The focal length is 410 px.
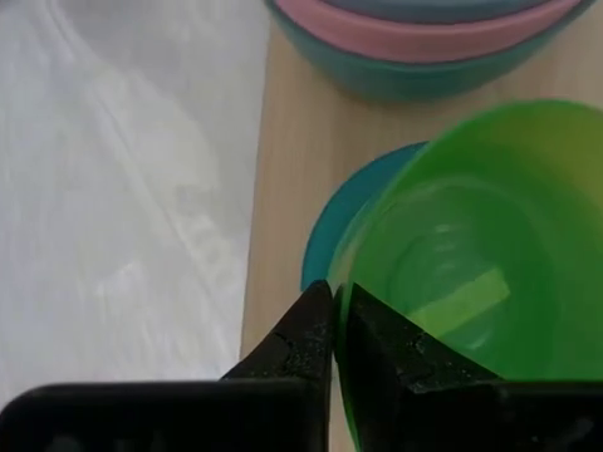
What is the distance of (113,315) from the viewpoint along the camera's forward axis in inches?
10.69

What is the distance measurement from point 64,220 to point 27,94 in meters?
0.114

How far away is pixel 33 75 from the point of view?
0.322 meters

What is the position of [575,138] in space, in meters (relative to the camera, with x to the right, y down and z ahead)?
(0.085, -0.027, 0.125)

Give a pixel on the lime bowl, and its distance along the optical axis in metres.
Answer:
(509, 251), 0.145 metres

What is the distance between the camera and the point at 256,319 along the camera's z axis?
0.696 ft

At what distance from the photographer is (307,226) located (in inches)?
8.57

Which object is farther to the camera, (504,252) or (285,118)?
(285,118)

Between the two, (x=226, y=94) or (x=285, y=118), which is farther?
(x=226, y=94)

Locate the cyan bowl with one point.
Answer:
(320, 245)

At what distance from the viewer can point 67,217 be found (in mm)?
291

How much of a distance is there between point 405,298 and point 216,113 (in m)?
0.207

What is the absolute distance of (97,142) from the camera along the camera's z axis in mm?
301

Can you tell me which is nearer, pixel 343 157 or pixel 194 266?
pixel 343 157

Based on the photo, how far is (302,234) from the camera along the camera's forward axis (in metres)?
0.217

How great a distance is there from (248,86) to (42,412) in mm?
284

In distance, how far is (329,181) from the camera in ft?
0.725

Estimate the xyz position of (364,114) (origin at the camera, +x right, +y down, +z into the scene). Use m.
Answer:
(0.035, -0.061, 0.224)

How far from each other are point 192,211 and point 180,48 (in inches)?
5.13
